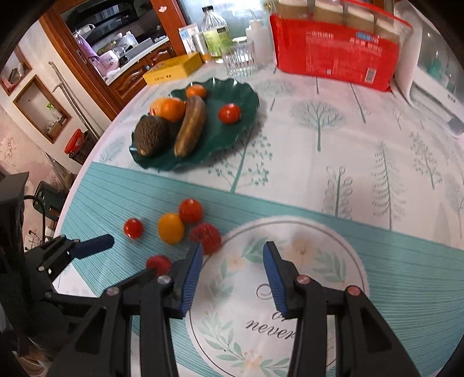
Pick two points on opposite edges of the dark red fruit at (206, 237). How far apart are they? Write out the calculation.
True size ~ 3.3 cm
Opposite edges: (196, 226), (217, 249)
Size in pixels = sqrt((217 - 196)**2 + (249 - 226)**2) = 31 px
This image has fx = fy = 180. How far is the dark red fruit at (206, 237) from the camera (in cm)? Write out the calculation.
Distance = focal length * true size / size in pixels = 180 * 3.3 / 31 = 19.2 cm
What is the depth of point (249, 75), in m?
0.340
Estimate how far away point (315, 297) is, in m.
0.063
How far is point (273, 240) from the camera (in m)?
0.183
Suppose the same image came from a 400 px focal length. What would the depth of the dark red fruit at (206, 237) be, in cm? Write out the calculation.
Distance = focal length * true size / size in pixels = 400 * 3.3 / 31 = 42.6 cm
